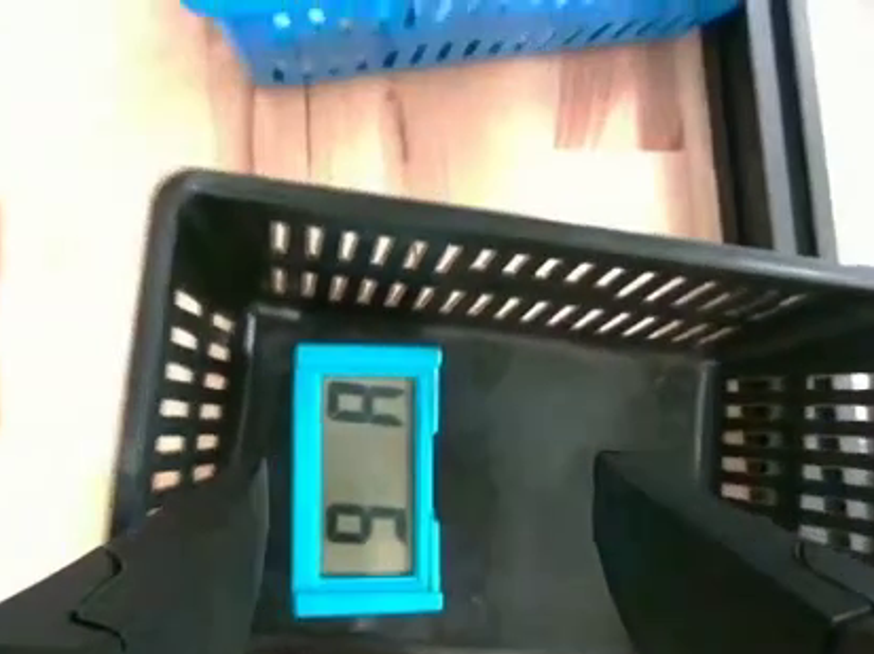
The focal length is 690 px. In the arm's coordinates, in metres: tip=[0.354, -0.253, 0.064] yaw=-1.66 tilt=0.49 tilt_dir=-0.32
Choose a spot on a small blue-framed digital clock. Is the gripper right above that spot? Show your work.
Small blue-framed digital clock: at (367, 384)
Where the gripper would land: (397, 485)
Offset right in the picture ≈ -0.007 m
Offset up in the picture ≈ 0.024 m
Picture right, in the arm's axes = (cos(yaw), sin(yaw)) = (cos(-1.66), sin(-1.66)) = (-0.089, -0.996)
Picture up, in the arm's axes = (-sin(yaw), cos(yaw)) = (0.996, -0.089)
Move = offset right × picture right + offset up × picture up = -0.007 × (-0.089, -0.996) + 0.024 × (0.996, -0.089) = (0.025, 0.005) m
Goal = tip + move = (0.354, -0.253) + (0.025, 0.005) = (0.379, -0.248) m
Distance to move = √(0.025² + 0.005²) = 0.025 m
Lined up (within 0.02 m)? 0.025 ≥ 0.02, so no
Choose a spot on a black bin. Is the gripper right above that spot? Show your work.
Black bin: at (724, 358)
Where the gripper would land: (397, 485)
Offset right in the picture ≈ 0.089 m
Offset up in the picture ≈ 0.033 m
Picture right, in the arm's axes = (cos(yaw), sin(yaw)) = (cos(-1.66), sin(-1.66)) = (-0.089, -0.996)
Picture up, in the arm's axes = (-sin(yaw), cos(yaw)) = (0.996, -0.089)
Move = offset right × picture right + offset up × picture up = 0.089 × (-0.089, -0.996) + 0.033 × (0.996, -0.089) = (0.025, -0.092) m
Goal = tip + move = (0.354, -0.253) + (0.025, -0.092) = (0.379, -0.345) m
Distance to move = √(0.025² + (-0.092)²) = 0.095 m
Lined up (within 0.02 m)? 0.095 ≥ 0.02, so no
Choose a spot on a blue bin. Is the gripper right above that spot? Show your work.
Blue bin: at (314, 41)
Where the gripper would land: (397, 485)
Offset right in the picture ≈ -0.021 m
Offset up in the picture ≈ 0.097 m
Picture right, in the arm's axes = (cos(yaw), sin(yaw)) = (cos(-1.66), sin(-1.66)) = (-0.089, -0.996)
Picture up, in the arm's axes = (-sin(yaw), cos(yaw)) = (0.996, -0.089)
Move = offset right × picture right + offset up × picture up = -0.021 × (-0.089, -0.996) + 0.097 × (0.996, -0.089) = (0.098, 0.012) m
Goal = tip + move = (0.354, -0.253) + (0.098, 0.012) = (0.452, -0.241) m
Distance to move = √(0.098² + 0.012²) = 0.099 m
Lined up (within 0.02 m)? 0.099 ≥ 0.02, so no
